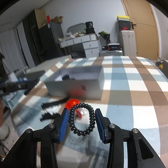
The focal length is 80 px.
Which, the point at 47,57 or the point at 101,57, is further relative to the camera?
the point at 47,57

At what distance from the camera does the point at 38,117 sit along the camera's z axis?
195 millimetres

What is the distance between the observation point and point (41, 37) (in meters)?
1.791

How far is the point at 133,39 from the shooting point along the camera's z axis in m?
1.188

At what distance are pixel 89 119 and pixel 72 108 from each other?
0.060 meters

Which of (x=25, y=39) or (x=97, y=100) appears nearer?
(x=97, y=100)

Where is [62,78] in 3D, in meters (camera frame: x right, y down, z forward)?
(-0.080, -0.021, 0.296)

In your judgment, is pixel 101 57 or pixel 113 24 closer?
pixel 101 57

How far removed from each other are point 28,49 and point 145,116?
3315 millimetres

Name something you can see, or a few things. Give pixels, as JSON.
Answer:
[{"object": "black spiral hair tie", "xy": [91, 119]}, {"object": "red round badge", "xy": [72, 103]}]

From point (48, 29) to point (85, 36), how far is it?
1.061 m

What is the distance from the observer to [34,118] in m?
0.192

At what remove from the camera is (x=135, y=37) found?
1.487 metres

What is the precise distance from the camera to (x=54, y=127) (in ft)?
0.227

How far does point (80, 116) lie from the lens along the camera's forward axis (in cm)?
16.6

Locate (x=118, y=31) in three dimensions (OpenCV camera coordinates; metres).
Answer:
(0.886, -1.363, 1.599)

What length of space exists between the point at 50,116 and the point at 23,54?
135.74 inches

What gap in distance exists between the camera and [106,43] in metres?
1.788
